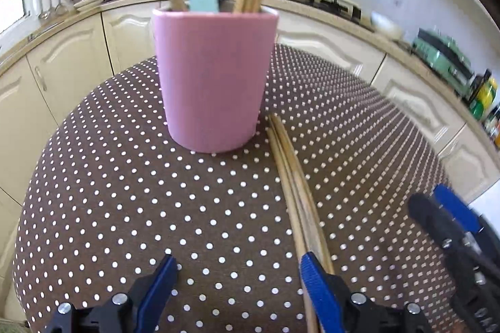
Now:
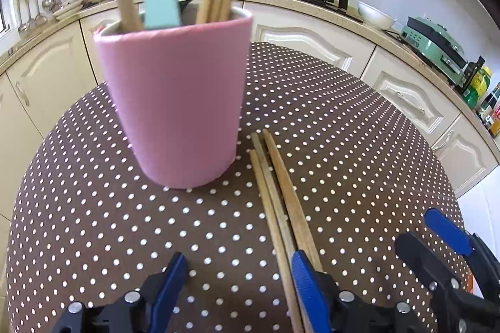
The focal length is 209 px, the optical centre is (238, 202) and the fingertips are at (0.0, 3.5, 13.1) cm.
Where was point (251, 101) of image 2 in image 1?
[269, 91]
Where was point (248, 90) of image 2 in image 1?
[267, 81]
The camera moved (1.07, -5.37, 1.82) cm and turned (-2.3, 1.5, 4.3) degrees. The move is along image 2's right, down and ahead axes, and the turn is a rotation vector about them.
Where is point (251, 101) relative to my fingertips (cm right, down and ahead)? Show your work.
Match in image 1: (269, 91)
Lens distortion: too large to triangulate
Depth by eye ≈ 18.7 cm
Right of the camera ≈ 1.3 cm
Down from the camera ≈ -9.9 cm
Offset = (right, down, depth) - fingertips = (1.3, -9.9, 18.7) - (0.0, 3.5, 13.1) = (1.3, -13.4, 5.6) cm
Between the fingers? no
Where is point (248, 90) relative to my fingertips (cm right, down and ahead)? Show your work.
Match in image 1: (267, 81)
Lens distortion: too large to triangulate
Depth by eye ≈ 19.5 cm
Right of the camera ≈ 1.1 cm
Down from the camera ≈ -11.7 cm
Offset = (right, down, depth) - fingertips = (1.1, -11.7, 19.5) - (0.0, 3.5, 13.1) = (1.1, -15.2, 6.4) cm
Between the fingers? no
